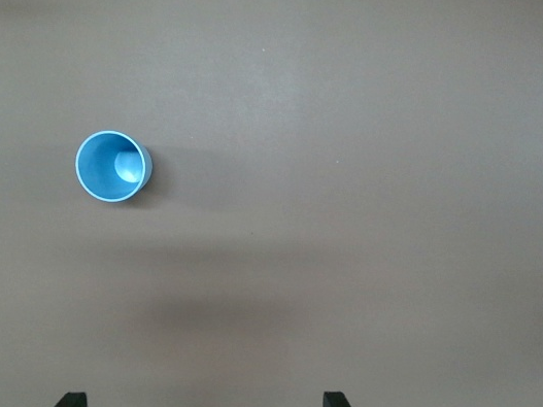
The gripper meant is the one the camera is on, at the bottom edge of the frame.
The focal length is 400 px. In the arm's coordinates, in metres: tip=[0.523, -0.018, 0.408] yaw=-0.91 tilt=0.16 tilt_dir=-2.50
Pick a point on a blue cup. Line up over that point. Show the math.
Blue cup: pixel (112, 163)
Spot straight below the gripper: (225, 219)
Gap right in the image ≈ -0.151 m
Gap up in the image ≈ 0.082 m
Image right, in the arm's axes = (cos(yaw), sin(yaw)) = (cos(-0.91), sin(-0.91)) = (0.614, -0.790)
Image up, in the arm's axes = (-sin(yaw), cos(yaw)) = (0.790, 0.614)
Move = gap right × image right + gap up × image up = -0.151 × (0.614, -0.790) + 0.082 × (0.790, 0.614) = (-0.028, 0.170) m
Target = tip + move = (0.523, -0.018) + (-0.028, 0.170) = (0.495, 0.152) m
Distance to move = √((-0.028)² + 0.170²) = 0.172 m
Lined up to begin with (within 0.02 m)? 0.172 ≥ 0.02, so no
